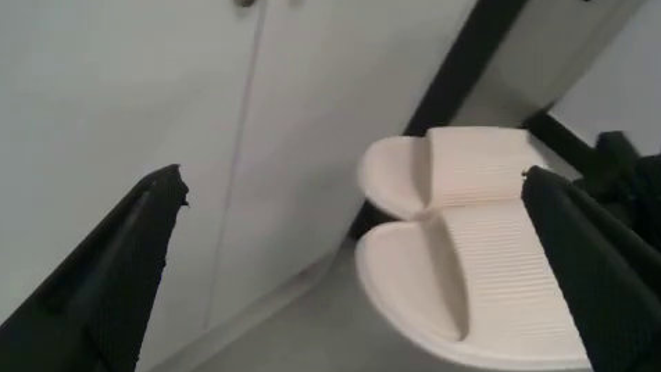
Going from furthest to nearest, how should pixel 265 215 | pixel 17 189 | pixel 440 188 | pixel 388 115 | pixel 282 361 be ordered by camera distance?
pixel 282 361
pixel 388 115
pixel 265 215
pixel 440 188
pixel 17 189

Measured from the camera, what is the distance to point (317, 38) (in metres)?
0.361

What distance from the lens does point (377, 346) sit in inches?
36.24

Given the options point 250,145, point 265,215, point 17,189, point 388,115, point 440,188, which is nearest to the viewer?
point 17,189

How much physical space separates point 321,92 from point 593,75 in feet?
3.615

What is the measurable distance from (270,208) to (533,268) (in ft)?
0.893

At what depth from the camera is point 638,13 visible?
1.113 metres

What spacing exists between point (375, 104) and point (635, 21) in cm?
97.7

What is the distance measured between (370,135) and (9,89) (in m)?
0.399

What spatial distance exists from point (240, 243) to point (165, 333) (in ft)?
0.406

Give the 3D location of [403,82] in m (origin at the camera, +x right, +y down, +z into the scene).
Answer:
(0.083, -0.121, 0.532)

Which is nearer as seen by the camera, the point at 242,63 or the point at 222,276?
the point at 242,63

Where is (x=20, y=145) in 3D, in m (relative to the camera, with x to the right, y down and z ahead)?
(-0.155, -0.021, 0.219)

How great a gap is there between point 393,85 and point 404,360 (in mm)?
622

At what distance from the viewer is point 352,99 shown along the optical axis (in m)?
0.463

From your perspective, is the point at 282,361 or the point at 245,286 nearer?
the point at 245,286

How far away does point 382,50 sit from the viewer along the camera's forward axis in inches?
17.94

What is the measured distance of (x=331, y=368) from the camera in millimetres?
865

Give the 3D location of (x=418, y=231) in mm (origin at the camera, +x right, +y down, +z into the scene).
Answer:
(54, 28, 285)

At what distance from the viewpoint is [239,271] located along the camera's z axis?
1.609 ft

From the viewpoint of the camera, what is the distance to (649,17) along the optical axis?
43.08 inches

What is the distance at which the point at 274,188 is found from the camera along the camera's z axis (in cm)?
44.1

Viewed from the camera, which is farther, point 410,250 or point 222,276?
point 222,276
